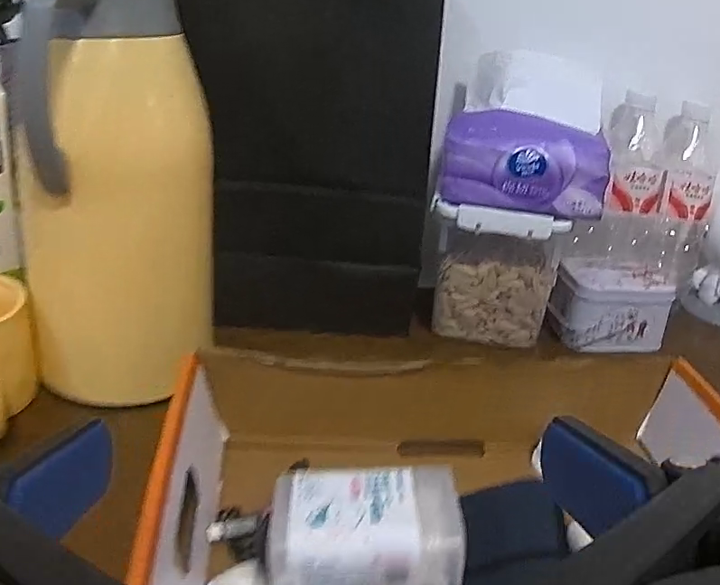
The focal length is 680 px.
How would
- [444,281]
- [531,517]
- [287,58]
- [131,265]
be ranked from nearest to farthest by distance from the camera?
[531,517], [131,265], [287,58], [444,281]

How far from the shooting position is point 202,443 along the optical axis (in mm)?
366

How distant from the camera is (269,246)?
0.561m

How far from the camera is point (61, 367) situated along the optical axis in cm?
43.6

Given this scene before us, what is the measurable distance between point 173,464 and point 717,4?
66.6 centimetres

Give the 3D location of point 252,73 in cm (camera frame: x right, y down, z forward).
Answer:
(-8.4, -17.3, 51.1)

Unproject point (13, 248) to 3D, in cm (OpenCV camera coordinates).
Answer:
(-29.0, -3.5, 51.2)

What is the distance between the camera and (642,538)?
0.077 m

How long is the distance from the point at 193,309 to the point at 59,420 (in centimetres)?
12.4

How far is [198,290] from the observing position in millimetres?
467

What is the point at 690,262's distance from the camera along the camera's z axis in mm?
658

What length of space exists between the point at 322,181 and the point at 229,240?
0.093m

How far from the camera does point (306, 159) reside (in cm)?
53.6

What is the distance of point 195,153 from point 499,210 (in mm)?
242

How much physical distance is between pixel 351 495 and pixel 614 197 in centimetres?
45.3

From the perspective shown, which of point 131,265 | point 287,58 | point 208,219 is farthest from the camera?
point 287,58

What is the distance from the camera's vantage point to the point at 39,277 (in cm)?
41.7

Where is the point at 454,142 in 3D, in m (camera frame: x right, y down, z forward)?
(0.075, -0.117, 0.520)

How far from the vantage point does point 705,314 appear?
0.674 metres

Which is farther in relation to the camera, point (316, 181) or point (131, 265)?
point (316, 181)

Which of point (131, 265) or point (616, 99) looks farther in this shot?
point (616, 99)

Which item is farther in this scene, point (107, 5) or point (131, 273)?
point (131, 273)

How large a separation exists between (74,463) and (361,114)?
0.441 metres
